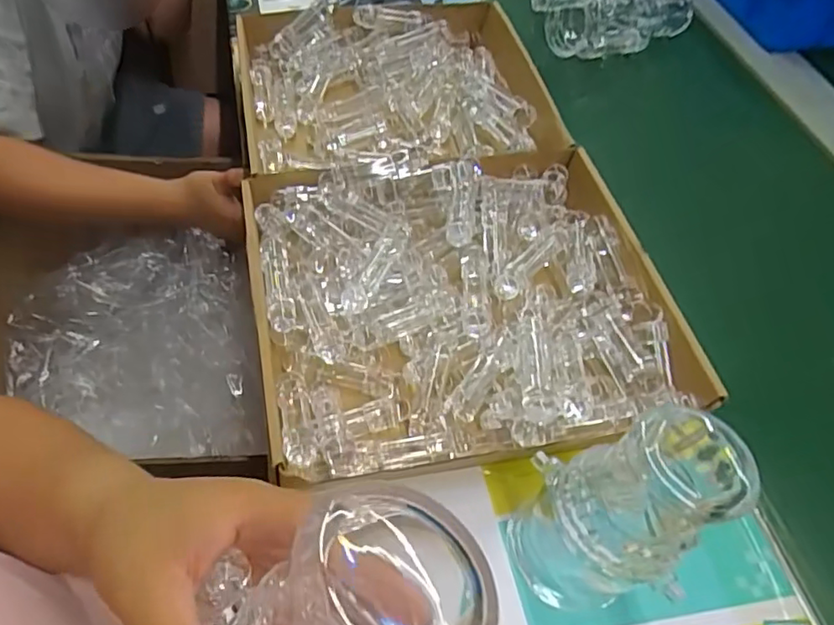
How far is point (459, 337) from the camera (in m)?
0.446
